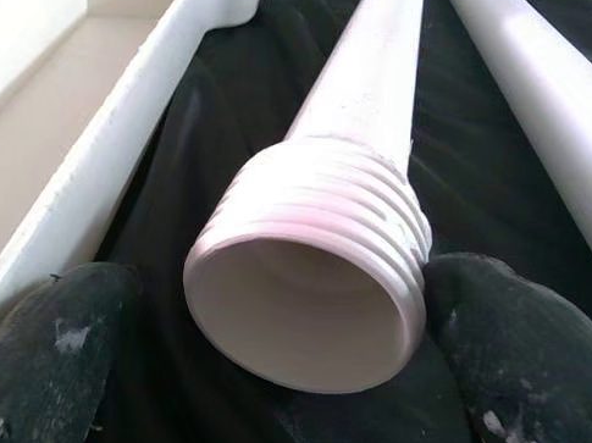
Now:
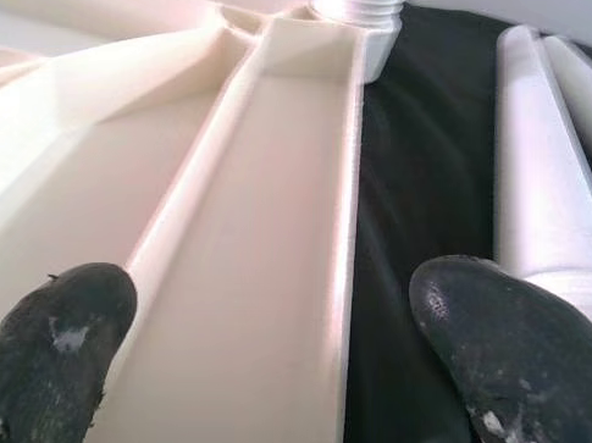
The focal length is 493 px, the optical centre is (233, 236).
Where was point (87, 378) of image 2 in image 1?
on the gripper
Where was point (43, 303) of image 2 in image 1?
on the gripper
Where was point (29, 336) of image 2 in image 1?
on the gripper
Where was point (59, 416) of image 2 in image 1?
on the gripper
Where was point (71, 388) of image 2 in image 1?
on the gripper
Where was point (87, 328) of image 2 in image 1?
on the gripper
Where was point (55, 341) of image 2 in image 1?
on the gripper
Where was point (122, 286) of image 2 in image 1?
on the gripper
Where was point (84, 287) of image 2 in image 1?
on the gripper
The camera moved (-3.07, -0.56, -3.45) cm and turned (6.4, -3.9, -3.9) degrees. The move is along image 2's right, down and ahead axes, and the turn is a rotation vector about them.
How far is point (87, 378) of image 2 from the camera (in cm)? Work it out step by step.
In image 1: it moves with the camera, so can't triangulate
Estimated depth ≈ 7.5 cm
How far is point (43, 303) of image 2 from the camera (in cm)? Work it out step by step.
In image 1: it moves with the camera, so can't triangulate
Estimated depth ≈ 7.5 cm
